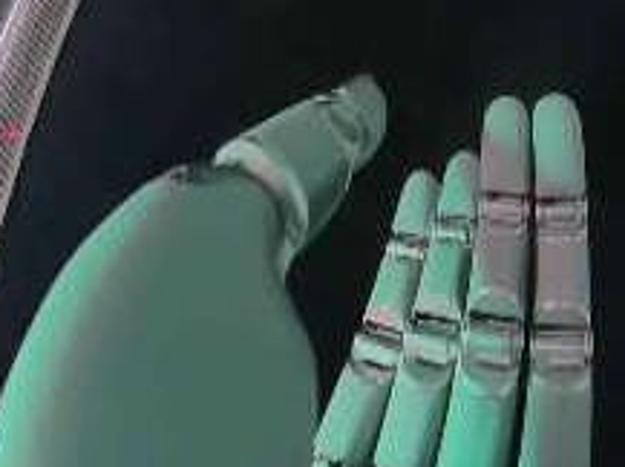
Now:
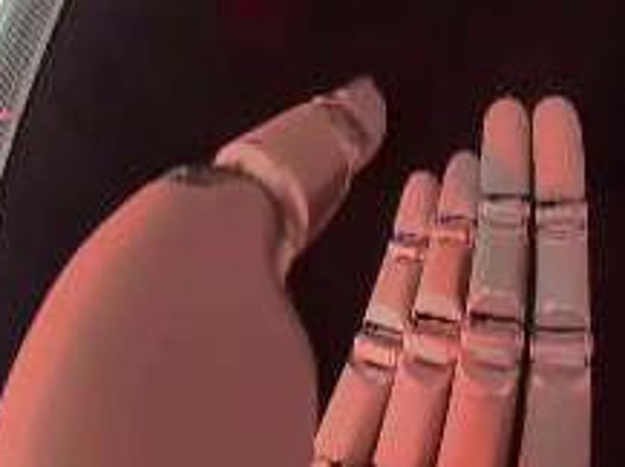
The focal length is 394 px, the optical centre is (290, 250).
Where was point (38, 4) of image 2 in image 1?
[45, 23]
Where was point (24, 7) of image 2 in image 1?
[31, 26]
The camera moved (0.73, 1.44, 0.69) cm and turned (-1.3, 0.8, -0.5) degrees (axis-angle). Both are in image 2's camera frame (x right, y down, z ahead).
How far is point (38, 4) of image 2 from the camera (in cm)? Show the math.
Same point in image 1: (45, 23)
Lens distortion: too large to triangulate
Depth by eye ≈ 112.2 cm
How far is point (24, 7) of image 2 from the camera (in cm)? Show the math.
Same point in image 1: (31, 26)
Lens distortion: too large to triangulate
Depth by eye ≈ 109.0 cm
